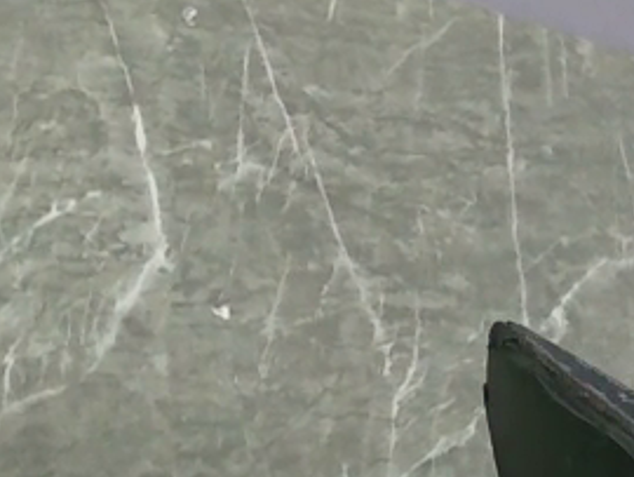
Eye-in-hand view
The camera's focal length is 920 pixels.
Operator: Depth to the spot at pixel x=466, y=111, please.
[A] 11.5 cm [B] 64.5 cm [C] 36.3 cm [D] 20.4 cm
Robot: [B] 64.5 cm
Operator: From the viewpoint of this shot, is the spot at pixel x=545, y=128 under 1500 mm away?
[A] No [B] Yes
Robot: [B] Yes
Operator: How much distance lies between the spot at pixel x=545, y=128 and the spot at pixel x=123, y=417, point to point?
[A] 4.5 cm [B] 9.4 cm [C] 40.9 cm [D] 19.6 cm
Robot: [C] 40.9 cm
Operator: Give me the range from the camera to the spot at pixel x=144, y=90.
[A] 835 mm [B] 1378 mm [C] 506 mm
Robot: [C] 506 mm
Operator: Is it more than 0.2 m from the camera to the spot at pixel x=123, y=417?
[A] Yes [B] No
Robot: [A] Yes
